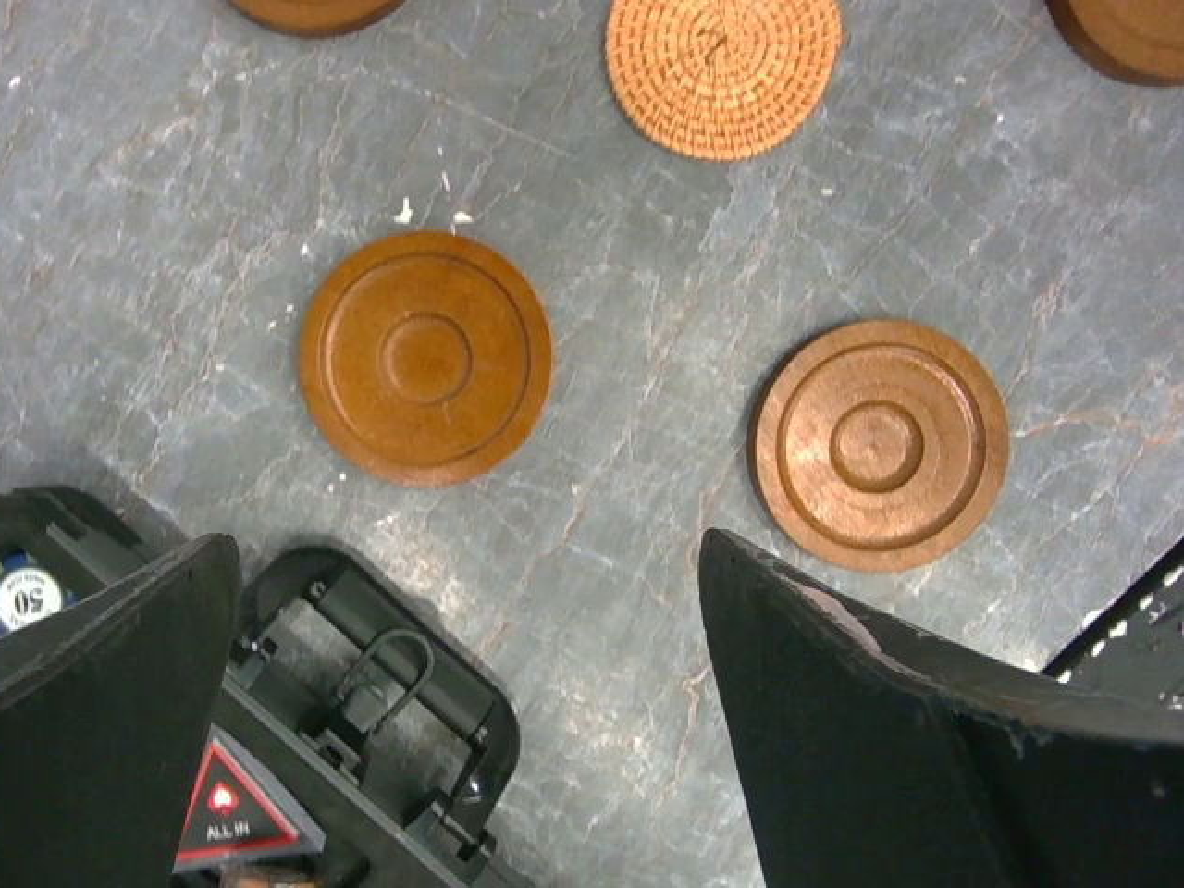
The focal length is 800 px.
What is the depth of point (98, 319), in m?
0.354
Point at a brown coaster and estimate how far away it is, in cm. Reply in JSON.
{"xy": [879, 467], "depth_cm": 34.9}
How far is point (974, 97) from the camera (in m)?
0.342
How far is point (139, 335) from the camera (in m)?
0.354
